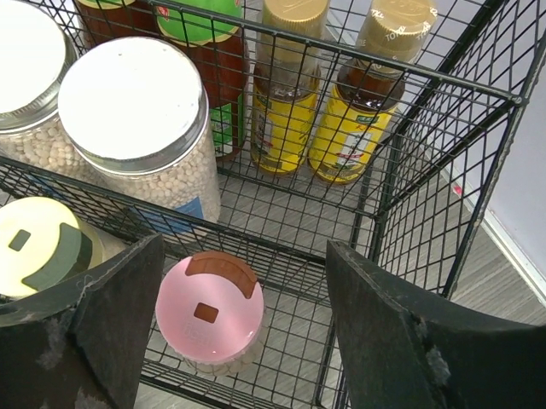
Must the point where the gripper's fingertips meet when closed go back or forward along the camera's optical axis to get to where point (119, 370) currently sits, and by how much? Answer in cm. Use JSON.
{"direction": "back", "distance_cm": 4.9}

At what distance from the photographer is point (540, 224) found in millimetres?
339

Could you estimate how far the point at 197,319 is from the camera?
151 mm

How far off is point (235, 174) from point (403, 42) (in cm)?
16.4

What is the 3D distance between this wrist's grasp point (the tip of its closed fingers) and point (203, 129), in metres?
0.052

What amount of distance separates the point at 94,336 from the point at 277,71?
148mm

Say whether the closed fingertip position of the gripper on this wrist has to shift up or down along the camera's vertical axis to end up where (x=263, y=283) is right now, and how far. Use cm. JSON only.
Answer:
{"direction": "down", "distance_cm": 4.6}

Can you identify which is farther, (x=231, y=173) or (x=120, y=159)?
(x=231, y=173)

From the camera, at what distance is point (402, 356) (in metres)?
0.075

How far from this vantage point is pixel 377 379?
0.294 ft

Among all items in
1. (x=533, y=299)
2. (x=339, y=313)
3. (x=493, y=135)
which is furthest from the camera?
(x=493, y=135)

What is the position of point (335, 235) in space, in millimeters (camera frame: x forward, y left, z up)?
(310, -51, -26)

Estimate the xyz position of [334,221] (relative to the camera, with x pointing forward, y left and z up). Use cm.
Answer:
(30.8, -5.0, -1.4)

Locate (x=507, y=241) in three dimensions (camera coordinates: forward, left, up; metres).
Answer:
(0.368, -0.226, -0.036)

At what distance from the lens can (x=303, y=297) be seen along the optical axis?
29.3 cm

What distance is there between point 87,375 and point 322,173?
219 millimetres

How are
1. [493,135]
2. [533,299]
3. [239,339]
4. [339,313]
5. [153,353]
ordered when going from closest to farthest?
[339,313]
[239,339]
[153,353]
[533,299]
[493,135]

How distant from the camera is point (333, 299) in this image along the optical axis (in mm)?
135

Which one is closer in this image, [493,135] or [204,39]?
[204,39]

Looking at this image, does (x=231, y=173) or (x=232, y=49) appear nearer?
(x=232, y=49)

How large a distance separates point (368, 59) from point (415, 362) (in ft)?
0.383

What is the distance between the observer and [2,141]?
151 mm

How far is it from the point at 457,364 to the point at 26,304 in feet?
0.275

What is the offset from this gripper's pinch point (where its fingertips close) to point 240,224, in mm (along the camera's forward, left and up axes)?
(158, 15, 1)

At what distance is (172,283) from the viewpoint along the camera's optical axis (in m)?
0.156

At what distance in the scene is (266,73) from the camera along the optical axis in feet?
0.623

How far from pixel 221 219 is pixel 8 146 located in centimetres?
17.3
